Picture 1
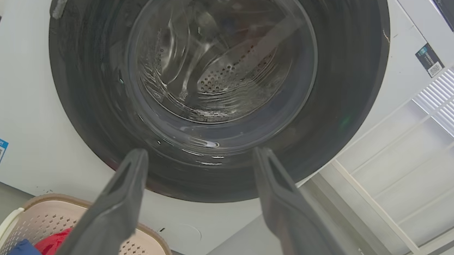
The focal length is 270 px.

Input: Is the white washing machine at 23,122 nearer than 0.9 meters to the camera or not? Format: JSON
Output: {"value": true}
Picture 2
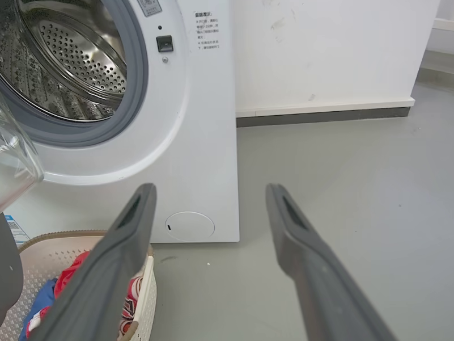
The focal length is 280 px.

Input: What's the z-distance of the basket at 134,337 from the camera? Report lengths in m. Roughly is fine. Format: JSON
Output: {"value_m": 0.42}
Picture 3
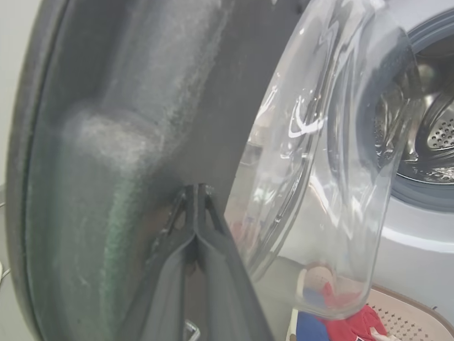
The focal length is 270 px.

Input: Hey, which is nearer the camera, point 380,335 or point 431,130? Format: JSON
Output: {"value": "point 380,335"}
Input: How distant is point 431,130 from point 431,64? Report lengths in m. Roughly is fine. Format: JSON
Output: {"value_m": 0.18}
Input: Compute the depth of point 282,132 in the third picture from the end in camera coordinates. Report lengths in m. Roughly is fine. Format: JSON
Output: {"value_m": 0.49}
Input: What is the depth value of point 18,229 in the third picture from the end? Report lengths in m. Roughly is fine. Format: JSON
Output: {"value_m": 0.43}
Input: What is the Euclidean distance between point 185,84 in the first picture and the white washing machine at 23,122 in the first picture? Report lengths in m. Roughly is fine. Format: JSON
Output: {"value_m": 0.30}
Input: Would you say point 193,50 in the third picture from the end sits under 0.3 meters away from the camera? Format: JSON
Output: {"value": false}
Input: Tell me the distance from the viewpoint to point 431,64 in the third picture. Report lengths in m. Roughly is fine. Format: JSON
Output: {"value_m": 0.73}
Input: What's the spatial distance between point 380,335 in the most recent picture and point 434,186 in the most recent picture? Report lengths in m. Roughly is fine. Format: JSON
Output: {"value_m": 0.32}
